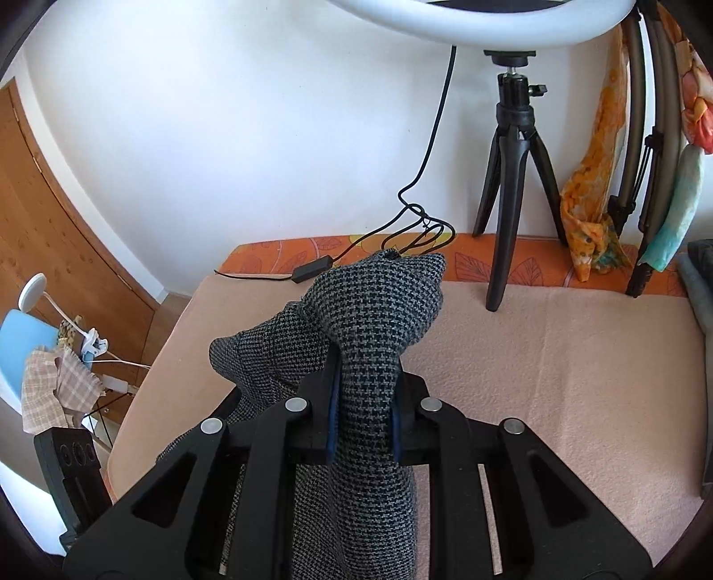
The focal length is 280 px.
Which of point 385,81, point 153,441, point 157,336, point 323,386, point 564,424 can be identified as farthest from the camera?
point 157,336

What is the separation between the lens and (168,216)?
57.1 centimetres

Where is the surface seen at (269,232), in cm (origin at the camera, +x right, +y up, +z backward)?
(-15.1, 8.8, -45.6)

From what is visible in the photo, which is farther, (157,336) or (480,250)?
(157,336)

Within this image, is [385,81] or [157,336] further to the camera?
[157,336]

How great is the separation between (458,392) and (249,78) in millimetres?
384

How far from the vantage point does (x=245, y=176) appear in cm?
37.0

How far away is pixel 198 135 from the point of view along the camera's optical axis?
0.33 meters

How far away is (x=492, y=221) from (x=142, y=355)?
1642mm

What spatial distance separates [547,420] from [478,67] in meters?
0.28

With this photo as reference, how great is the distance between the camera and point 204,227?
21.23 inches

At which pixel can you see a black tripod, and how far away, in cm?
(513,187), 18.0 cm

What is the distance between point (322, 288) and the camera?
12.1 centimetres

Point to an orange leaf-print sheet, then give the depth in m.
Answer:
[518,263], 0.255 m

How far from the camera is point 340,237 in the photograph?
1.301 feet

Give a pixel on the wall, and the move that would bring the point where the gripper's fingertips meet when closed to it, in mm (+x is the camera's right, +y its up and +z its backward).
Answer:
(223,111), offset (-181, 266, -156)

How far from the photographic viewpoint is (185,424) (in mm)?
258

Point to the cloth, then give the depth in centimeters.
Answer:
(356, 357), 10.3 centimeters

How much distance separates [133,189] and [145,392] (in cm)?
56.7

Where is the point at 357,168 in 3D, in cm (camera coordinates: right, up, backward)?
(-0.1, 13.0, -29.7)

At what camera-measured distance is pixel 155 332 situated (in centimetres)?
121.5
